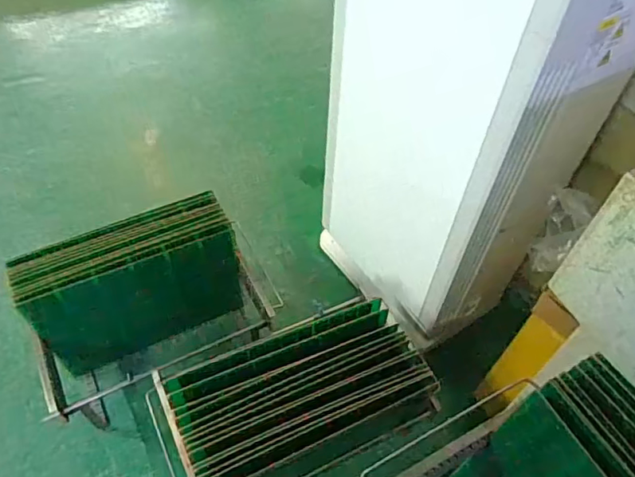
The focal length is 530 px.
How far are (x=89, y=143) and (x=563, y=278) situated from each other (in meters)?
1.957

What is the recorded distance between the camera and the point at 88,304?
1573 millimetres

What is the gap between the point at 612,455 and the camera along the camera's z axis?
1.943 ft

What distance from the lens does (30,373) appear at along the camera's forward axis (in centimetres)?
153.8

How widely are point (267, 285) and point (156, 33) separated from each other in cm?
163.2

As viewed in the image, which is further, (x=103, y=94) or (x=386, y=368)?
(x=103, y=94)

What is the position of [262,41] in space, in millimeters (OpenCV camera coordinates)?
(-262, -948, 2621)

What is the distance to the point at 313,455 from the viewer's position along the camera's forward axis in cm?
138.5

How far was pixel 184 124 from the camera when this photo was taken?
2.340 m

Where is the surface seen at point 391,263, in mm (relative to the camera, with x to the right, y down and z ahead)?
(228, 78, 1598)

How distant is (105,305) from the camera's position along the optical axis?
5.278 ft

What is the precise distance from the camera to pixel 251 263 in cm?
156.4

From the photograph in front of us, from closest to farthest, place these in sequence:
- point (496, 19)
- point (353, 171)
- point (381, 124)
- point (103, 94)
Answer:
point (496, 19)
point (381, 124)
point (353, 171)
point (103, 94)

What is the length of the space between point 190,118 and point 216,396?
144.2 cm

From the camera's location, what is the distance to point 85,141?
221.7 cm

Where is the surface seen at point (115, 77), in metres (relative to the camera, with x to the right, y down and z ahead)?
(-0.889, -0.706, 2.421)

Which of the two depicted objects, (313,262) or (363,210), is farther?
(313,262)

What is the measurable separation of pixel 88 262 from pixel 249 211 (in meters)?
0.789

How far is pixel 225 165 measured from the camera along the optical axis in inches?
88.63

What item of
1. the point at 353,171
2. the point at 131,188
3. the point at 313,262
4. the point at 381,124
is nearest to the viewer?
the point at 381,124

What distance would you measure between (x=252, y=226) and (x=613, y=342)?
1.448 meters

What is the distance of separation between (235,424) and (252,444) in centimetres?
7.4

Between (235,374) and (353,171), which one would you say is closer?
(235,374)
